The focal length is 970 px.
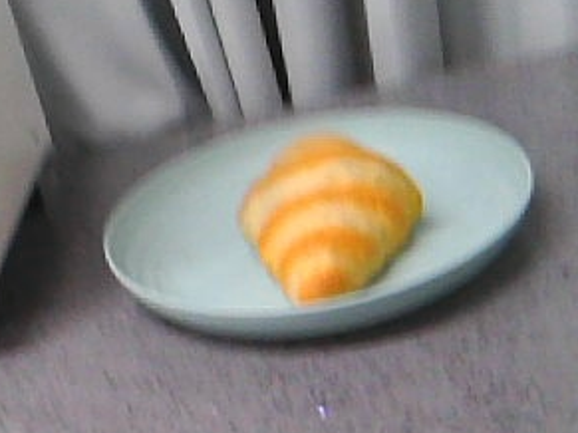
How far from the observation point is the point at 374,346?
0.393 m

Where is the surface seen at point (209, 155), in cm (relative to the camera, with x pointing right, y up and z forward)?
(-4.4, 3.4, 54.3)

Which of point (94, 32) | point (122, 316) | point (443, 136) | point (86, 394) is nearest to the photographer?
point (86, 394)

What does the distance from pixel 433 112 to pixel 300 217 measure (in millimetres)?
213

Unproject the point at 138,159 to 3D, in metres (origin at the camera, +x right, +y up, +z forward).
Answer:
(-0.098, 0.037, 0.627)

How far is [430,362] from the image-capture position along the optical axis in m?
0.378

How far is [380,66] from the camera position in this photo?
0.675m

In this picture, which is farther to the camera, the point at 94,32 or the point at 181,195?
the point at 94,32

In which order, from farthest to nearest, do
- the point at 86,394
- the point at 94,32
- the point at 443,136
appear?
1. the point at 94,32
2. the point at 443,136
3. the point at 86,394

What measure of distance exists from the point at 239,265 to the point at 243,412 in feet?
0.356

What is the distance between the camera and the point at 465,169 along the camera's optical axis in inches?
19.46

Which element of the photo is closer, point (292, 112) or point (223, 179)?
point (223, 179)

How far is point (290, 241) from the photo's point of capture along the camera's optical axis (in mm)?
422

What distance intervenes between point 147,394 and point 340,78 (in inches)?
13.75

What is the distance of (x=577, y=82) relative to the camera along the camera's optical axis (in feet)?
1.993

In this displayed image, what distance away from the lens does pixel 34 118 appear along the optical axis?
559 millimetres

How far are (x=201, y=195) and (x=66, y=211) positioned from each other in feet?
0.321

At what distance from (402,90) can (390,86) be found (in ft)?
0.056

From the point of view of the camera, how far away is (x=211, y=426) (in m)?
0.364

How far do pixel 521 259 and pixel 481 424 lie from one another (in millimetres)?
112

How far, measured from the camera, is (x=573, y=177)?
0.495 metres

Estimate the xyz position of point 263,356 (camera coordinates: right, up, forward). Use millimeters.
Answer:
(-11, -58, 399)

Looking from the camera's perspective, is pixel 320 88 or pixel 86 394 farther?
pixel 320 88
